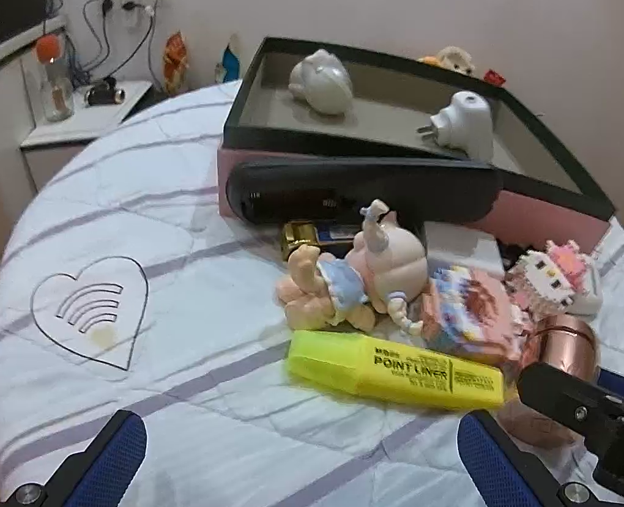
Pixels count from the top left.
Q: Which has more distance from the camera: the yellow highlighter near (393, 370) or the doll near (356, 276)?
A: The doll
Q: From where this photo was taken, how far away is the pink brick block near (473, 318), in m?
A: About 0.165 m
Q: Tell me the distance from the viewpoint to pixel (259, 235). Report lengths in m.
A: About 0.208 m
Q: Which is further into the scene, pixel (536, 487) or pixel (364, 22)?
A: Pixel (364, 22)
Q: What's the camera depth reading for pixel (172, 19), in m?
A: About 0.944 m
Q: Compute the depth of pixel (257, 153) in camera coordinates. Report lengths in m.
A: About 0.194 m
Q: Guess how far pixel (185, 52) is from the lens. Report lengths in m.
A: About 0.993 m
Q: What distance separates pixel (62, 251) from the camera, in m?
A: About 0.177 m
